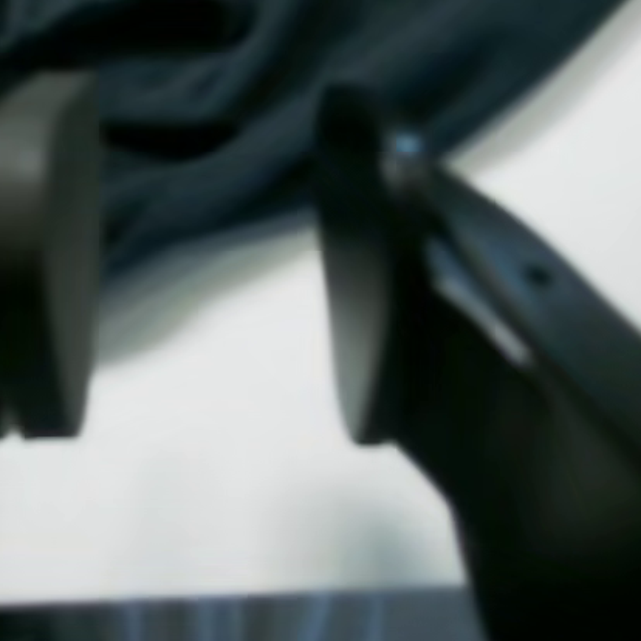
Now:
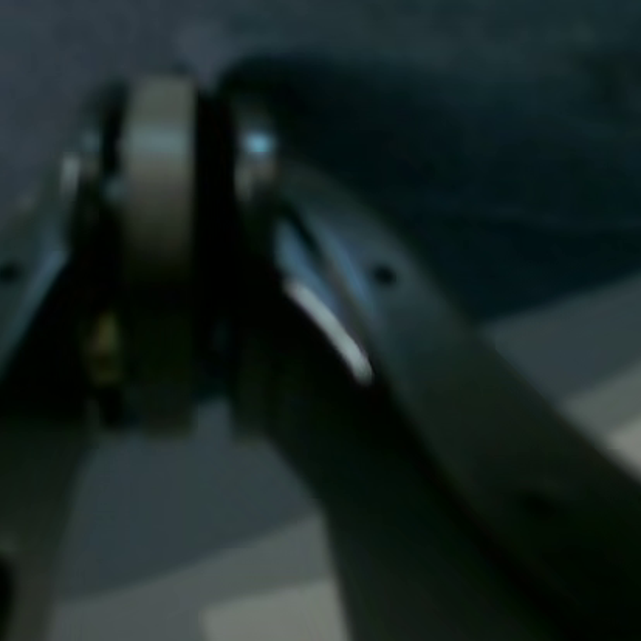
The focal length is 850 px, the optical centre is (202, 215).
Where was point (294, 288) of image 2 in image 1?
on the gripper
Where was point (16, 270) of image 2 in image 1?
on the gripper
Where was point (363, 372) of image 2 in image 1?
on the gripper
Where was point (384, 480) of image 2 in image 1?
on the gripper
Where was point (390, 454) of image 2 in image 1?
on the gripper
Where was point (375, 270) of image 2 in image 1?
on the gripper
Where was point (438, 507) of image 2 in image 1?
on the gripper
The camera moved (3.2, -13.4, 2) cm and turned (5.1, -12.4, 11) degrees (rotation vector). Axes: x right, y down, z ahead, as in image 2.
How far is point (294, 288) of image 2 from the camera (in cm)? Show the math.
In image 1: it moves with the camera, so can't triangulate
Estimated depth ≈ 8.7 cm
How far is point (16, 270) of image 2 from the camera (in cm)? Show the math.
In image 1: it moves with the camera, so can't triangulate
Estimated depth ≈ 8.6 cm
